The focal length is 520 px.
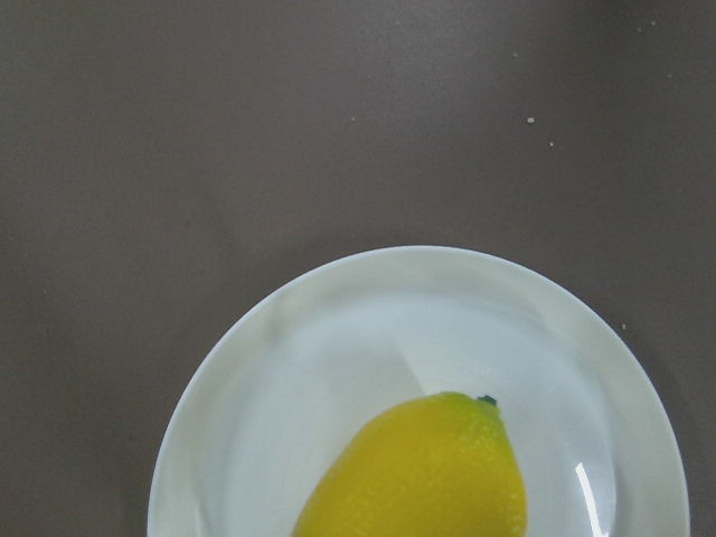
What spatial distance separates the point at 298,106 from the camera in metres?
0.216

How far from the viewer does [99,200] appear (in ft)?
0.676

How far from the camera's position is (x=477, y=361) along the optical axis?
0.204m

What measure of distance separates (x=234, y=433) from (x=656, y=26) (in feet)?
0.827

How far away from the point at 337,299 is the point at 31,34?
167mm

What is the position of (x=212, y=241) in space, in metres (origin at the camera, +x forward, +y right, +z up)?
(0.207, -0.058, 0.012)

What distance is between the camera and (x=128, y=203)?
207mm

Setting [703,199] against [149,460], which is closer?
[149,460]

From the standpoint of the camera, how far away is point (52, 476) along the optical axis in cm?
19.2

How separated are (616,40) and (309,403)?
0.678 ft

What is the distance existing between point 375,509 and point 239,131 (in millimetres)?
151

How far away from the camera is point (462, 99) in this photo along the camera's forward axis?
22.2 centimetres

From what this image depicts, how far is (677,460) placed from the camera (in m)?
0.195

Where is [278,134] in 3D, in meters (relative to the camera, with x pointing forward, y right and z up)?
(0.214, -0.033, 0.056)

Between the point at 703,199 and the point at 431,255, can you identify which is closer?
the point at 431,255

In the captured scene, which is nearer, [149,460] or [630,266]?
[149,460]

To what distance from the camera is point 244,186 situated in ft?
0.691

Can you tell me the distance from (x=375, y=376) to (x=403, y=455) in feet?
0.117

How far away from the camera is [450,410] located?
0.188 metres

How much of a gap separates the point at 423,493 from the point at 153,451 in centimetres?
10.3

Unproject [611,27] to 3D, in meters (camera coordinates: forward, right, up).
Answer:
(0.232, 0.114, 0.109)
